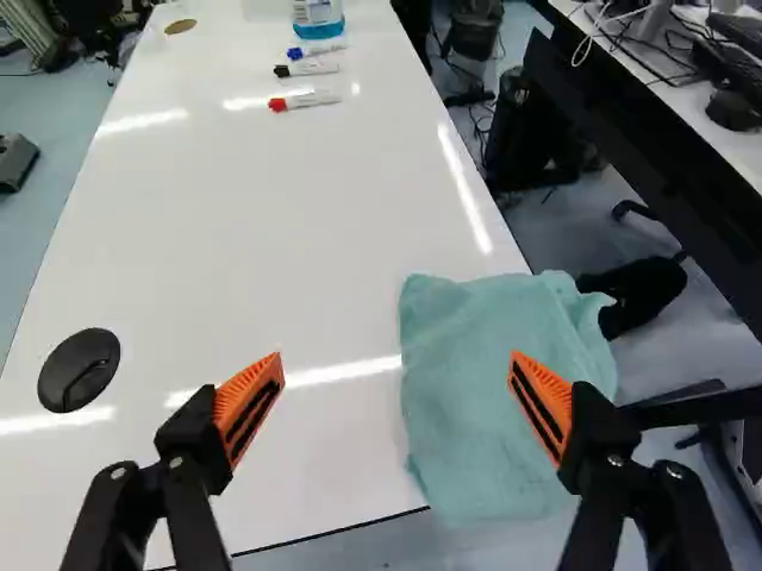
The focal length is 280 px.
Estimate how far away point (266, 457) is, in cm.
24.7
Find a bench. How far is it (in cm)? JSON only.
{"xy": [238, 238], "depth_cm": 36.0}
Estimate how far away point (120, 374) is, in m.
0.285
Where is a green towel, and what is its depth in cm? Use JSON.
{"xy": [483, 409], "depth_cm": 21.8}
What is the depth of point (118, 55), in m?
1.940
